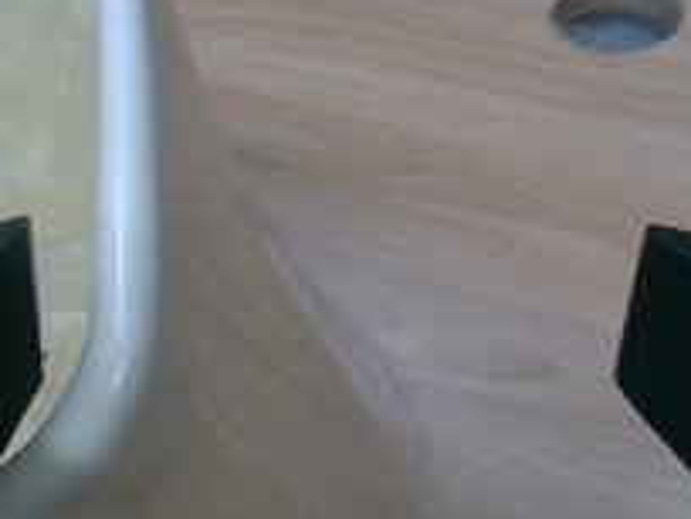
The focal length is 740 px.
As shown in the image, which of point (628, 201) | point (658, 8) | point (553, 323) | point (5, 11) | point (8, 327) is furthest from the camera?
point (658, 8)

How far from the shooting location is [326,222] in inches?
10.84

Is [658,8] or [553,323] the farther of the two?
[658,8]

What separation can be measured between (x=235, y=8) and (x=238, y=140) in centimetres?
9.4

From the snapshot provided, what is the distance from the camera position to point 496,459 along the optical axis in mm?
218

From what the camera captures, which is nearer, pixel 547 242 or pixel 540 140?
pixel 547 242

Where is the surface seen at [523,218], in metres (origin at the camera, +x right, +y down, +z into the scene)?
(0.060, -0.014, 0.264)

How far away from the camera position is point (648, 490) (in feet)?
0.683

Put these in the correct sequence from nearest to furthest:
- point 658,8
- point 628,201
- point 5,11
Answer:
point 5,11 < point 628,201 < point 658,8

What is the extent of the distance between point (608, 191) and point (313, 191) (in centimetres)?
10.4

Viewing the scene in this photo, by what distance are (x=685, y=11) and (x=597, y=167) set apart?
90 millimetres

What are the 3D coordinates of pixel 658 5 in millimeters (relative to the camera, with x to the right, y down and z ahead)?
(126, -104, 313)

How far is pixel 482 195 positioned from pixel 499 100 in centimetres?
4.8

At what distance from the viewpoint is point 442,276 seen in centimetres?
25.5

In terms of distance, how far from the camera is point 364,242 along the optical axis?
0.268 m

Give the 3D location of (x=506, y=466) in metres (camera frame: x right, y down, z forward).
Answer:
(0.044, 0.058, 0.217)

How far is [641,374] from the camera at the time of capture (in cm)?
9.9

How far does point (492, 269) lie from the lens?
0.832 ft

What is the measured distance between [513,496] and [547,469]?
0.040 ft

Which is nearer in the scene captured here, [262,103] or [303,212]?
[303,212]

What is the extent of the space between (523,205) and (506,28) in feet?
0.315

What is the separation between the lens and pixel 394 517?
213 mm

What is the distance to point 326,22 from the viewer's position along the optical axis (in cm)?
34.3
